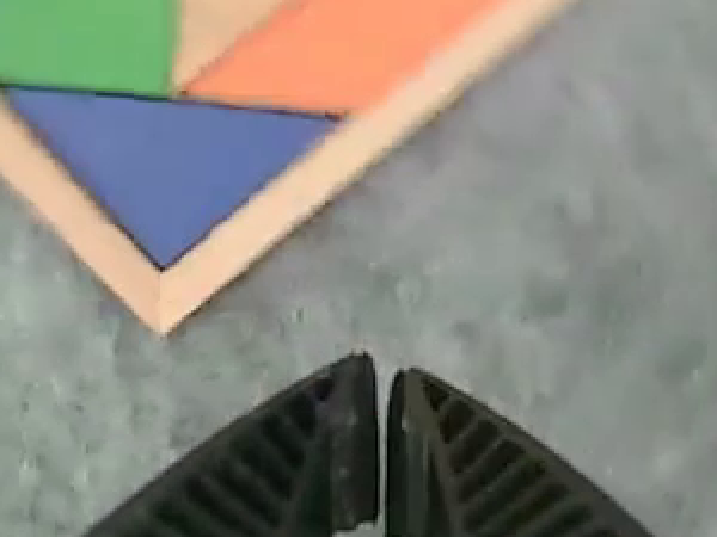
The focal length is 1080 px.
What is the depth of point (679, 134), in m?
0.256
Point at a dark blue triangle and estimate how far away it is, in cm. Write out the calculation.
Pixel: (170, 165)
Opposite edges: (157, 266), (171, 101)
Apparent span = sqrt((171 - 157)^2 + (266 - 101)^2) = 166 px
Actual span: about 3.5 cm
Distance from the camera = focal length * actual span / apparent span = 1080 * 3.5 / 166 = 22.8 cm
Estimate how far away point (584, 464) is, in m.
0.266
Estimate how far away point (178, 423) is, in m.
0.243
